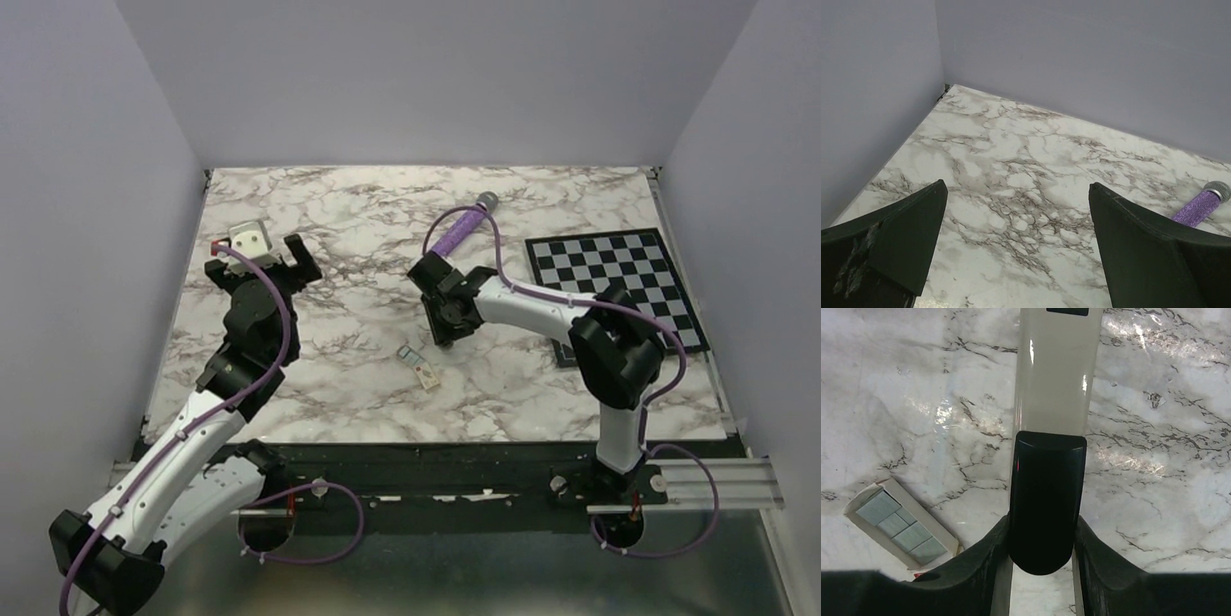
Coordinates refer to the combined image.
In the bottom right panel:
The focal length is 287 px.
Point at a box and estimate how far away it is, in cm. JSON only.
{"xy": [902, 524], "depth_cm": 16.1}
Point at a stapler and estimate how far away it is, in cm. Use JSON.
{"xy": [1054, 381], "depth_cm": 10.5}
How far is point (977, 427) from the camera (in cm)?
14.3
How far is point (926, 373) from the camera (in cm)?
13.1
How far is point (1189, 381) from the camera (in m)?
0.133
